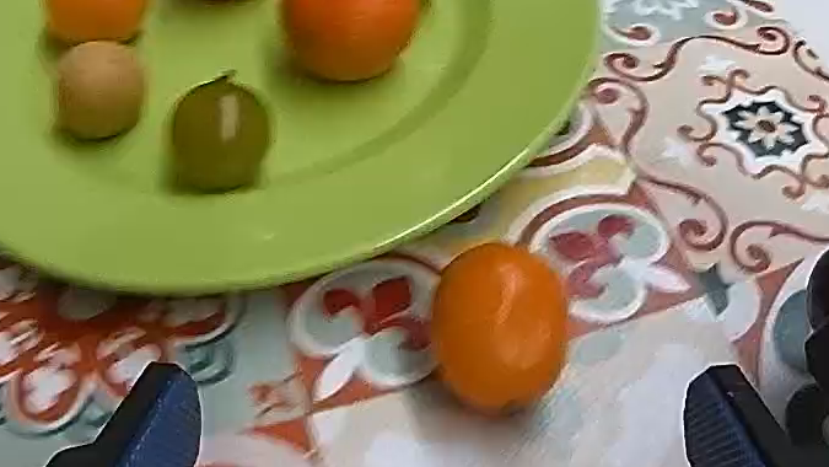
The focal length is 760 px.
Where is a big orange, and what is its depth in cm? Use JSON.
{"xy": [351, 6], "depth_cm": 20.2}
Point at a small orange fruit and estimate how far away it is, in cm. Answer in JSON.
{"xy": [501, 301], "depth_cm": 14.8}
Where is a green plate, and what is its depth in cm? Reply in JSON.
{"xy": [378, 162], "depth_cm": 19.0}
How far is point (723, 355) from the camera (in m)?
0.168
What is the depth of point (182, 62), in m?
0.230
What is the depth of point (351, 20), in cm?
20.2
